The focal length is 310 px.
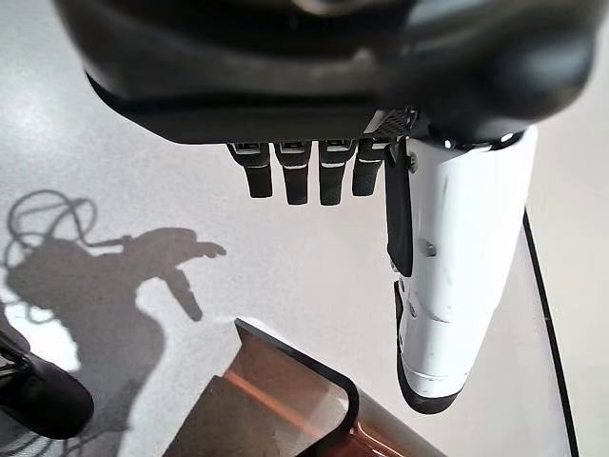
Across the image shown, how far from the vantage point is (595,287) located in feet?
4.759

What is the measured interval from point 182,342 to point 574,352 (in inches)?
70.21

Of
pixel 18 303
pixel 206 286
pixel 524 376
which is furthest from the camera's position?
pixel 524 376

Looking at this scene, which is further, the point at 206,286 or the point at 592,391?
the point at 592,391

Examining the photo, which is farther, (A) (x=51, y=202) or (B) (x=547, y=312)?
(B) (x=547, y=312)

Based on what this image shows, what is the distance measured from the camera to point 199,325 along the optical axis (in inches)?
20.47

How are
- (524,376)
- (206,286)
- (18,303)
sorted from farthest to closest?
(524,376), (206,286), (18,303)

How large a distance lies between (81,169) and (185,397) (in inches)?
15.09

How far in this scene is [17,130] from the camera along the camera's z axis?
0.427m

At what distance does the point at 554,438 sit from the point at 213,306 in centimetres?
165.9

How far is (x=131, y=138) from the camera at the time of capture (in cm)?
51.7

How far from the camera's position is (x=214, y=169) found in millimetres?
596

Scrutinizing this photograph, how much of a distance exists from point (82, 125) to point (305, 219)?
43.8cm

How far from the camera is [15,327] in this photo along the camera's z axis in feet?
1.253

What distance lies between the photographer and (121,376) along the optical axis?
0.439 m

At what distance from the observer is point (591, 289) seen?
4.788ft

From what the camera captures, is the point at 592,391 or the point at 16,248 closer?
the point at 16,248

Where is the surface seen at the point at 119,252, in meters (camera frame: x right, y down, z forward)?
(-0.296, 0.044, 0.470)

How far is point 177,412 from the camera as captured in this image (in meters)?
0.473

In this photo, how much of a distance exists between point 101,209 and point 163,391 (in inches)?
11.46

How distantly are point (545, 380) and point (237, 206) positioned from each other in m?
1.636

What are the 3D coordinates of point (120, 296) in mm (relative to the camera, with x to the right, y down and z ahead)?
(-287, 108, 459)

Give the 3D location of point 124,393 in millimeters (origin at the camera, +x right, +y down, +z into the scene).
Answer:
(-269, 241, 437)
